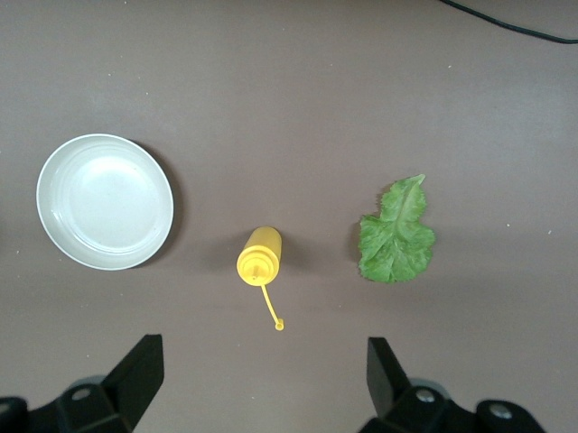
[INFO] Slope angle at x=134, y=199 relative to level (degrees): 1°
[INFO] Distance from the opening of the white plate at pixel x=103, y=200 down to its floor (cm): 2 centimeters
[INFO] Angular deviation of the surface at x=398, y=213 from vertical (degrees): 76°
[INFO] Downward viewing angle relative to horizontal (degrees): 81°
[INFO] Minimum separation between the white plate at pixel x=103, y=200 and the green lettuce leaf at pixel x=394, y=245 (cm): 27 centimeters
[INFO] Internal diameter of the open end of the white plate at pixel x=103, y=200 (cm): 19 centimeters
